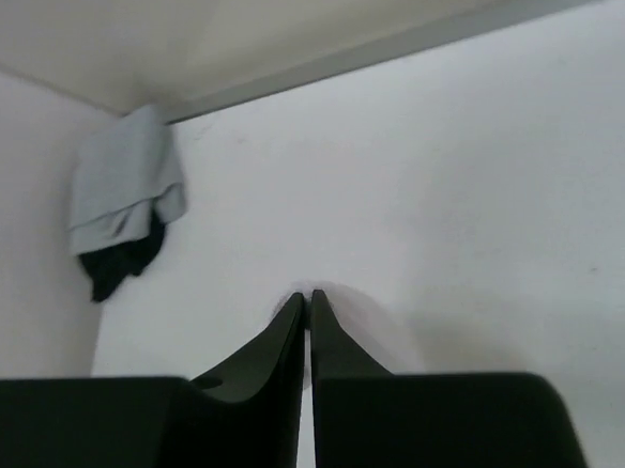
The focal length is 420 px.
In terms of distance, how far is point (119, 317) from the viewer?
2.025 feet

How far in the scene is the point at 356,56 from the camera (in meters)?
0.381

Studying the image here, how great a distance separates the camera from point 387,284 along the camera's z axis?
12.35 inches

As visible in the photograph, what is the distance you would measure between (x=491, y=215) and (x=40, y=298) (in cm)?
68.1

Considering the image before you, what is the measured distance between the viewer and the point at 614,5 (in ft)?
0.799

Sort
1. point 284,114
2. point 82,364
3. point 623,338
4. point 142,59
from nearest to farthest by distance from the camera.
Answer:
point 623,338, point 284,114, point 142,59, point 82,364

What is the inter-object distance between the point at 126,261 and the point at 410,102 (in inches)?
17.29

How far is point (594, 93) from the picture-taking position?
0.242 metres

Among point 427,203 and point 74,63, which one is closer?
point 427,203

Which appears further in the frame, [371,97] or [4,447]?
[371,97]

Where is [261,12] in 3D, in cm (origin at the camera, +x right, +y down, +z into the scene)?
(-4.4, -19.3, 37.0)

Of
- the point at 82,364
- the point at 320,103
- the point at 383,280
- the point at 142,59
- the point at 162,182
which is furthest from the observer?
the point at 82,364

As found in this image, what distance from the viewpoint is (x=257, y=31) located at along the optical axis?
0.401 metres

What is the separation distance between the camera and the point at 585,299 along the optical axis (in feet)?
0.738

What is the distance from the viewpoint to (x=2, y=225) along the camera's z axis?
62.8 cm

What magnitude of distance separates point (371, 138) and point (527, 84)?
0.399 feet

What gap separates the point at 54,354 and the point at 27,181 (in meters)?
0.277

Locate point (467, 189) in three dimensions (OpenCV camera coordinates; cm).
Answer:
(10.5, -3.0, 28.5)

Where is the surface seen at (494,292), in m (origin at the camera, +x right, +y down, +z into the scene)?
(0.114, 0.037, 0.259)

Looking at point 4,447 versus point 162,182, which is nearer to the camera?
point 4,447

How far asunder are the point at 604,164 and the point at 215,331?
0.375 m

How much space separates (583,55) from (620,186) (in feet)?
0.282

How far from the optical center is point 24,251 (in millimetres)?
647
